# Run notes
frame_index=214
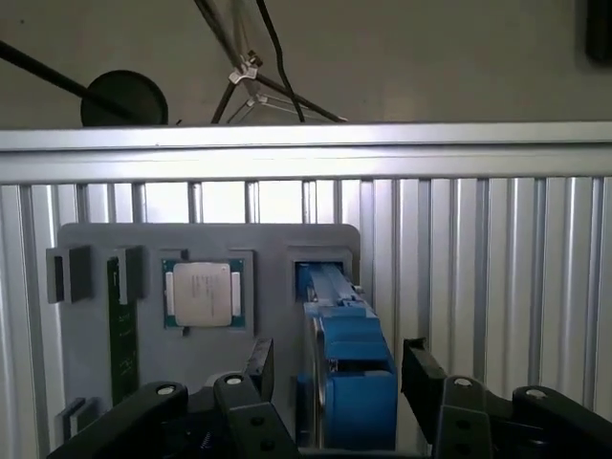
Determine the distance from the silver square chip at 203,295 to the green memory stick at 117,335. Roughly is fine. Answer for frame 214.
6 cm

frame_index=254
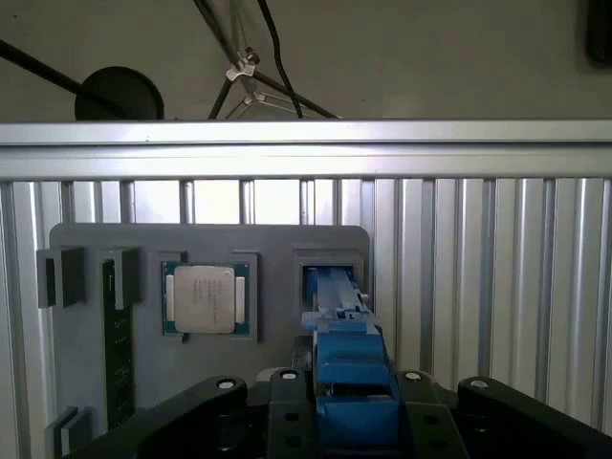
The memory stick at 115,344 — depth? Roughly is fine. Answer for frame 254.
23 cm

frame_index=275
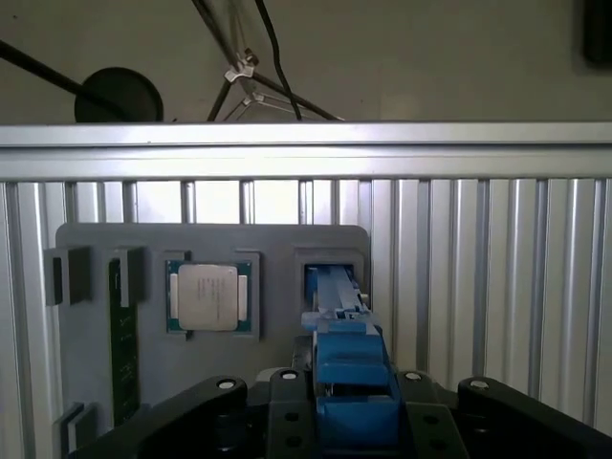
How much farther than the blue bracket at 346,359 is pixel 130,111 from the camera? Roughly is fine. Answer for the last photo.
86 cm

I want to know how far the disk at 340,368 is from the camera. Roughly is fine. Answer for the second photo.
11 cm

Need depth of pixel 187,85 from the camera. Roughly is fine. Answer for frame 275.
103 cm

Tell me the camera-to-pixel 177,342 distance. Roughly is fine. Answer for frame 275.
25 cm

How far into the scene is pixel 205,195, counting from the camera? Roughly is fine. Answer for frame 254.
25 cm

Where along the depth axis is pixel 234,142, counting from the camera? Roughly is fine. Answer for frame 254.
24 cm

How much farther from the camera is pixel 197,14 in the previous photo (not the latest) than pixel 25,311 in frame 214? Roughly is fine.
76 cm

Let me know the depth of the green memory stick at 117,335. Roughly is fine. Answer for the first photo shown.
24 cm

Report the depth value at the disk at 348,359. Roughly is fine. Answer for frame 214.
12 cm

